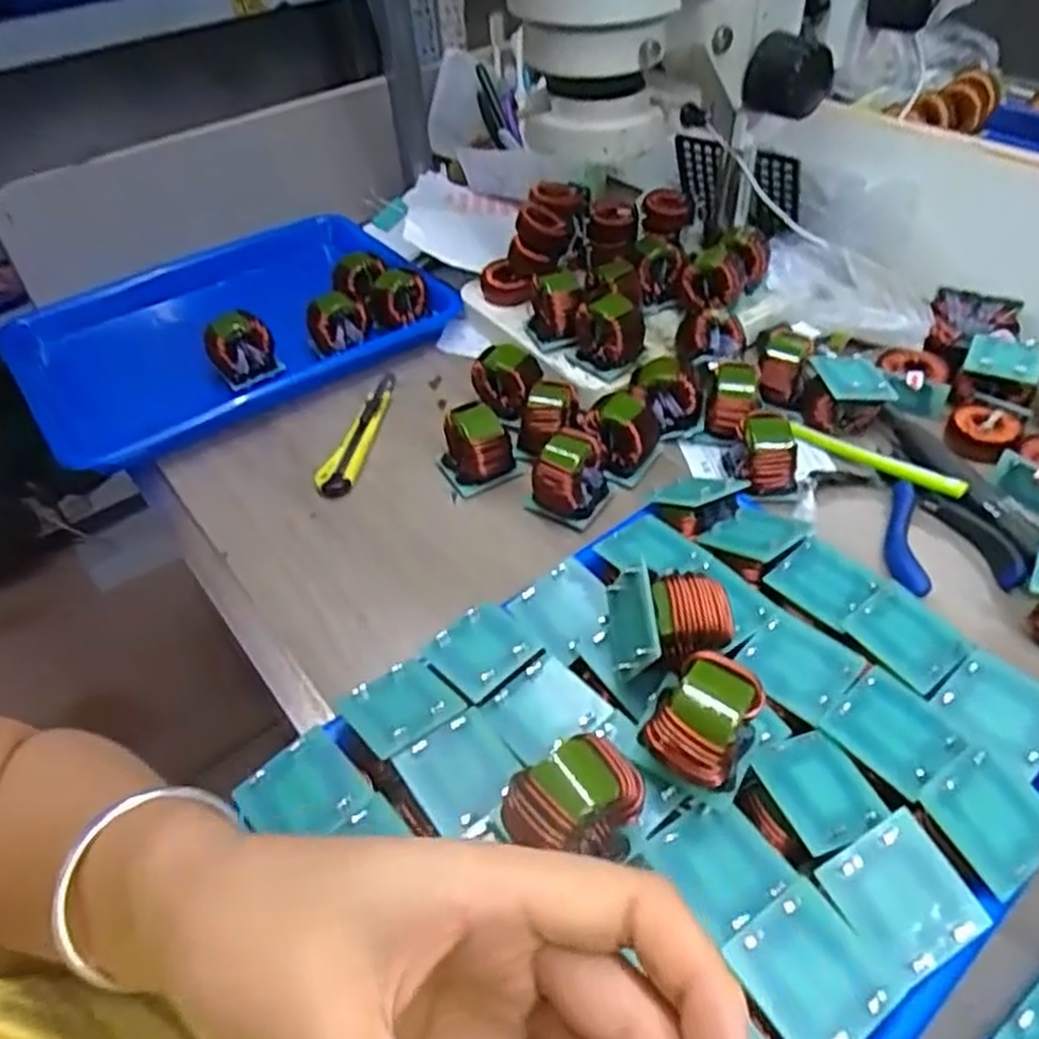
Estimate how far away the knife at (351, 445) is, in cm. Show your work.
Edges: (395, 379), (317, 492)
True size parallel to the image plane ≈ 10.2 cm
Size in the image = √((395 - 317)² + (492 - 379)²) = 137 px
Focal length ≈ 760 px
Distance = focal length × true size / size in the image = 760 × 10.2 / 137 = 56.6 cm
